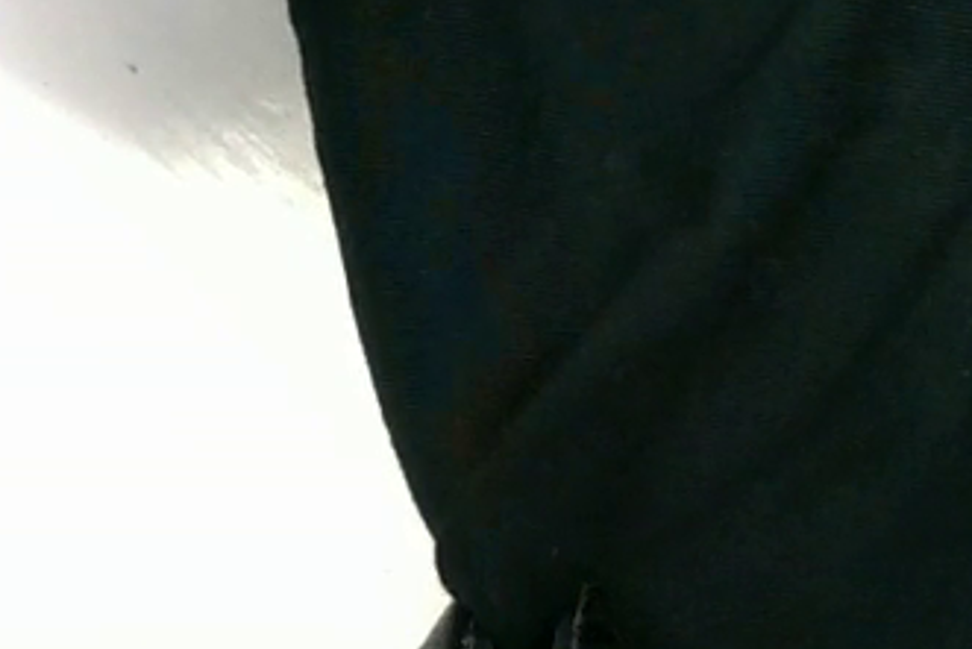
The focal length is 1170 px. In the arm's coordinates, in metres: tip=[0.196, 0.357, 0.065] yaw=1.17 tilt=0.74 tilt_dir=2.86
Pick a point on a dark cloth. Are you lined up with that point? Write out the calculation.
Dark cloth: at (917, 195)
Spot straight below the gripper: (570, 551)
Error right in the picture ≈ 0.051 m
Error up in the picture ≈ 0.053 m
Picture right, in the arm's axes = (cos(yaw), sin(yaw)) = (cos(1.17), sin(1.17)) = (0.390, 0.921)
Picture up, in the arm's axes = (-sin(yaw), cos(yaw)) = (-0.921, 0.390)
Move = error right × picture right + error up × picture up = 0.051 × (0.390, 0.921) + 0.053 × (-0.921, 0.390) = (-0.029, 0.068) m
New position = tip + move = (0.196, 0.357) + (-0.029, 0.068) = (0.167, 0.425) m
Distance to move = √((-0.029)² + 0.068²) = 0.074 m
Lined up (within 0.02 m)? 0.074 ≥ 0.02, so no
